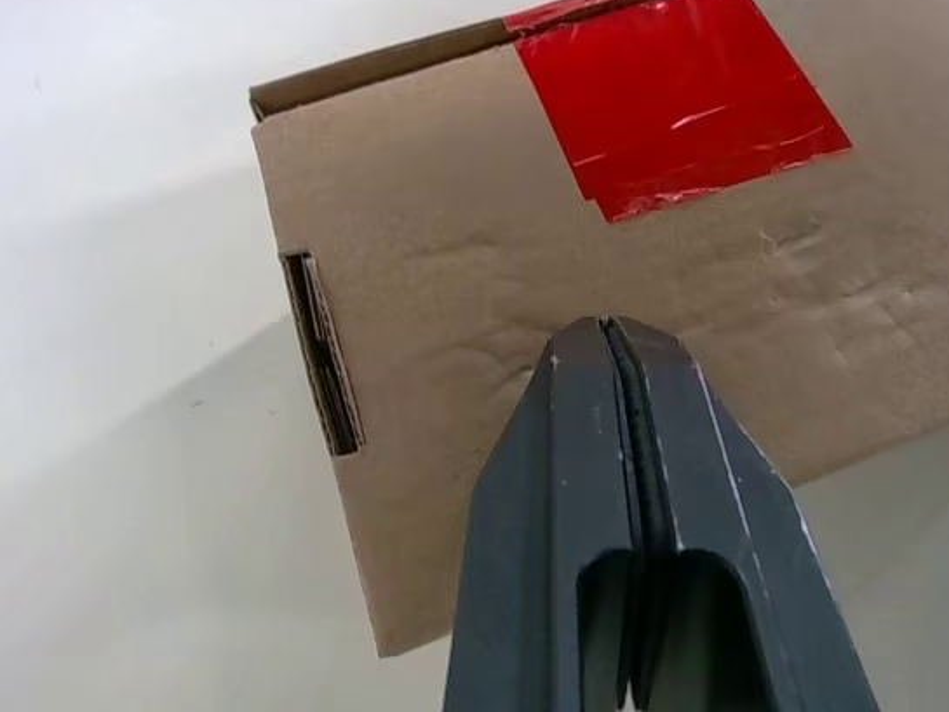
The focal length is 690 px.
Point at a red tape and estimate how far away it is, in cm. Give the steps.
Location: (679, 93)
Edges: (556, 134), (793, 60)
Size in the image = √((793 − 556)² + (134 − 60)²) = 248 px
Physical size ≈ 4.5 cm
Depth = focal length × physical size ÷ size in the image = 690 × 4.5 ÷ 248 = 12.5 cm
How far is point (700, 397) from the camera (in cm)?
7.5
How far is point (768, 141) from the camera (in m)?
0.12
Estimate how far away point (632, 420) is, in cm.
7.1
